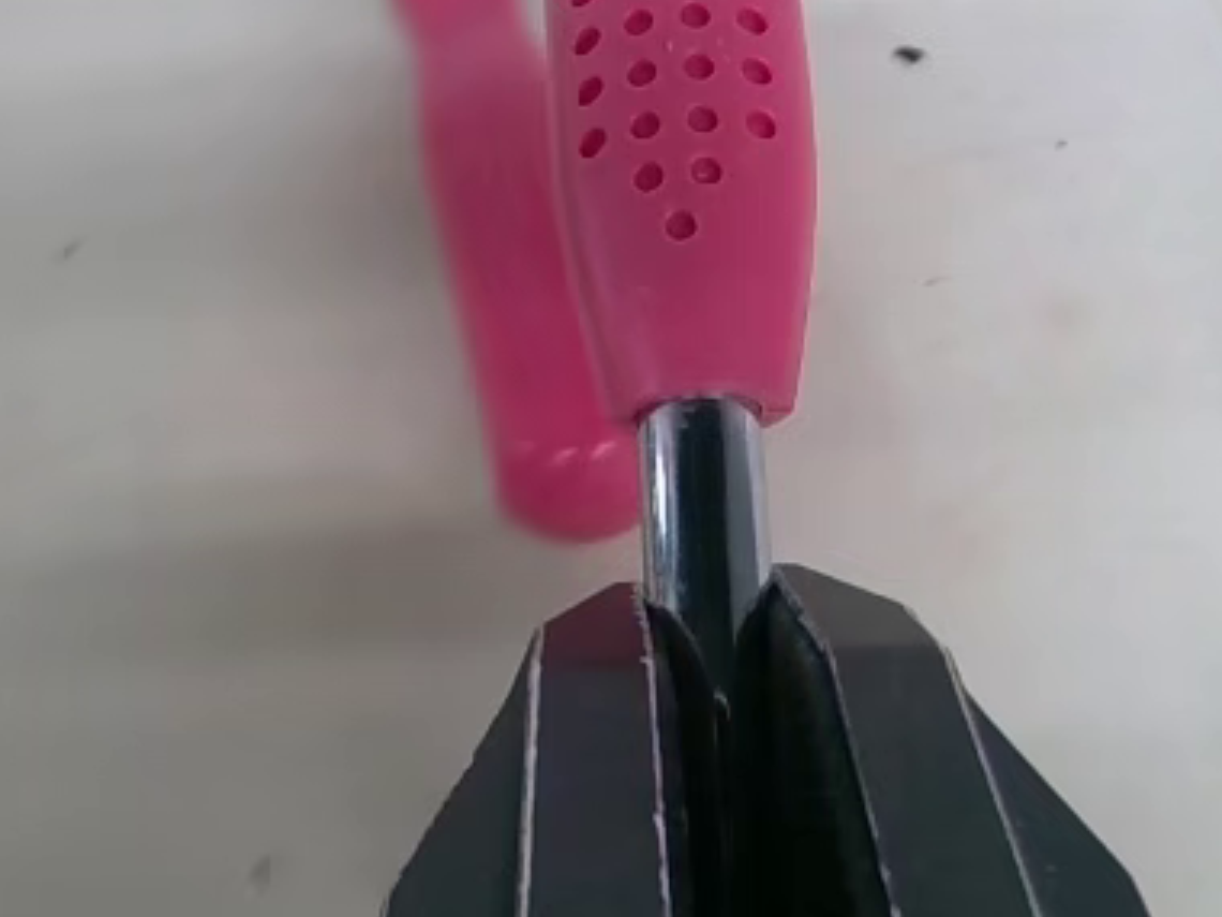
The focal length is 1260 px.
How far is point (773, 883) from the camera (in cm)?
7.9
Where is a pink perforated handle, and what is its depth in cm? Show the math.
Location: (683, 107)
Edges: (554, 103), (807, 86)
Size in the image = sqrt((807 - 554)^2 + (103 - 86)^2) = 254 px
Real size: about 2.1 cm
Depth = focal length * real size / size in the image = 1260 * 2.1 / 254 = 10.4 cm
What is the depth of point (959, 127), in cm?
15.9
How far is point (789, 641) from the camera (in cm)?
8.2
